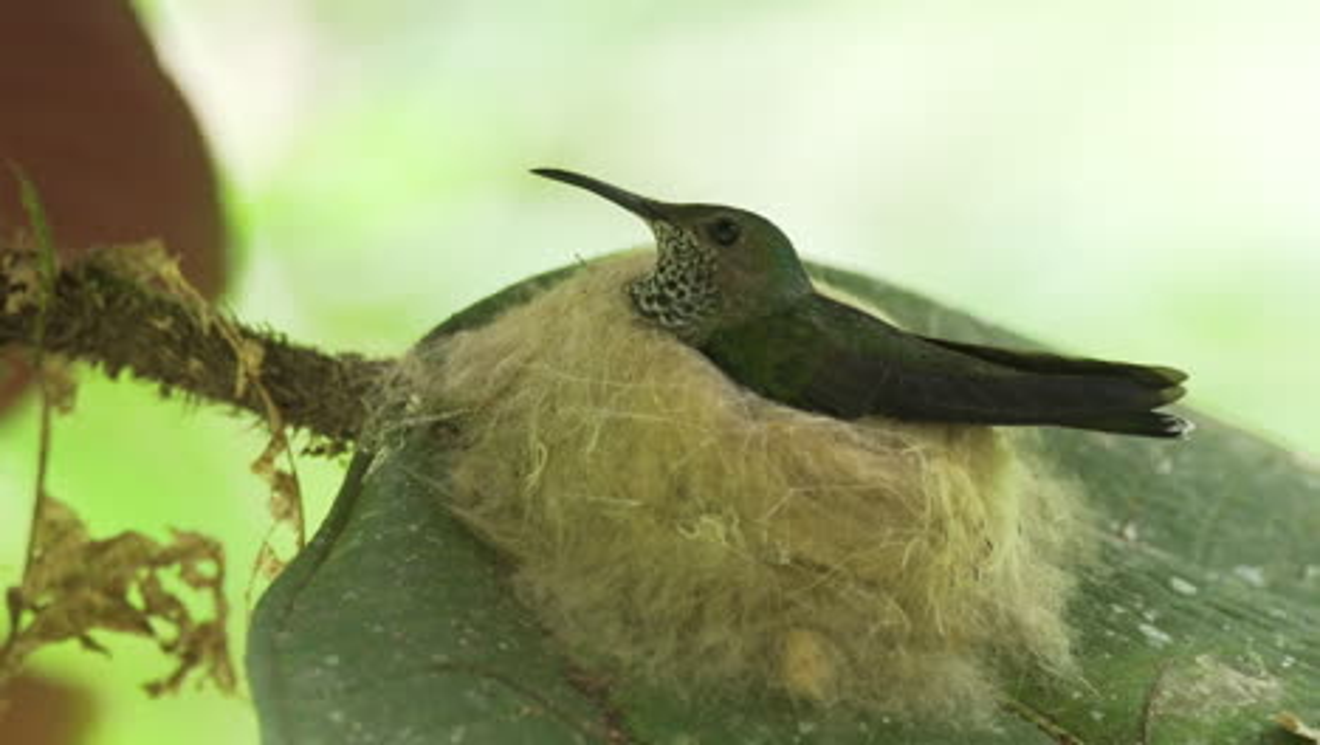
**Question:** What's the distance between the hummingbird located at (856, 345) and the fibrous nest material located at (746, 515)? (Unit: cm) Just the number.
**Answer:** 3.5

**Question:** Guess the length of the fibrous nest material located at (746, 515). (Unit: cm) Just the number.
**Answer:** 10.6

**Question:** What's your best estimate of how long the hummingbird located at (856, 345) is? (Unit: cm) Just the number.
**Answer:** 10.7

